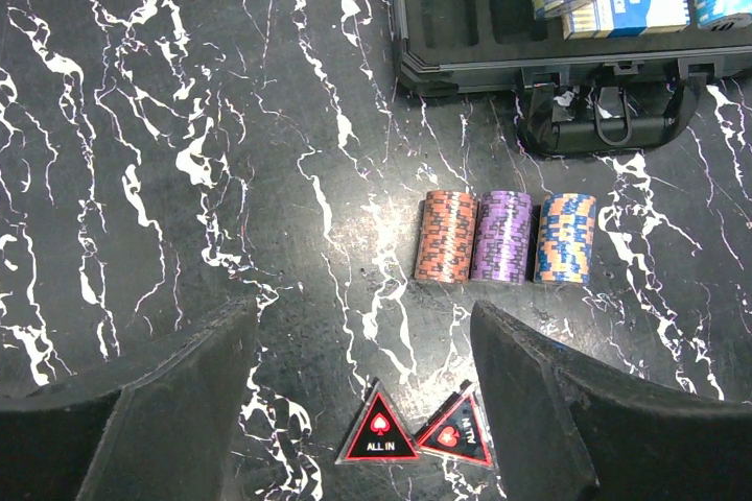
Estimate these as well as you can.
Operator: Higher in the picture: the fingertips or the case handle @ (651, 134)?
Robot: The case handle @ (651, 134).
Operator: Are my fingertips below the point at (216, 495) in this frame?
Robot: No.
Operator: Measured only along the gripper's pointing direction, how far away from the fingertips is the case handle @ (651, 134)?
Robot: 225 mm.
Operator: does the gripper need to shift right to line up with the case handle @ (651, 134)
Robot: Yes.
